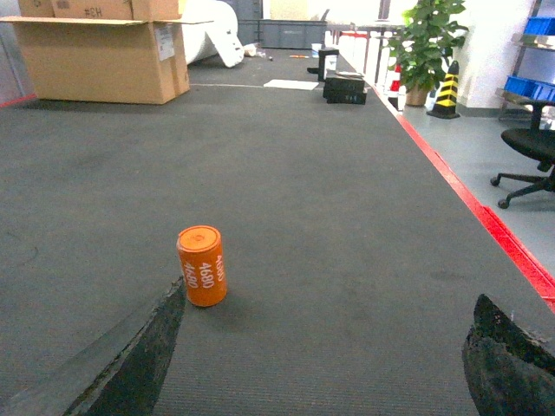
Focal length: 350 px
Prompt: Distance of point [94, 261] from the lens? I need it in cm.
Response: 45.2 cm

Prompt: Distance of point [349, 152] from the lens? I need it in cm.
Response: 82.8 cm

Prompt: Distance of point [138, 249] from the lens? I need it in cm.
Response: 47.7 cm

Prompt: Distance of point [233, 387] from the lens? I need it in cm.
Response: 30.9 cm

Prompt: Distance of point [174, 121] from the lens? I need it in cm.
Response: 100.3 cm

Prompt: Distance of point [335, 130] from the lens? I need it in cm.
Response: 96.2 cm

